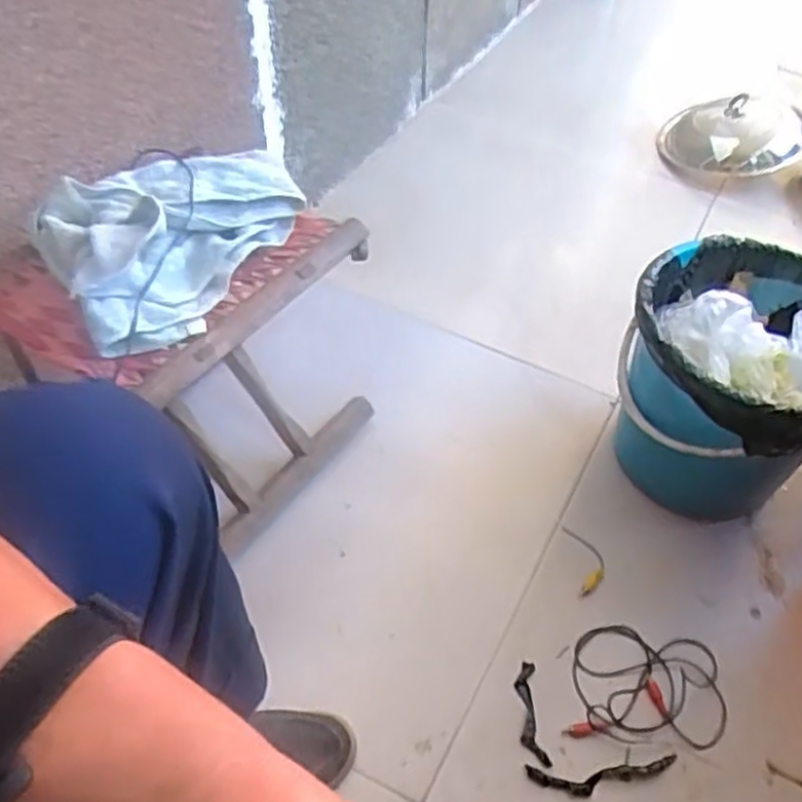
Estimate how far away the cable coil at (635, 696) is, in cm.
83.2
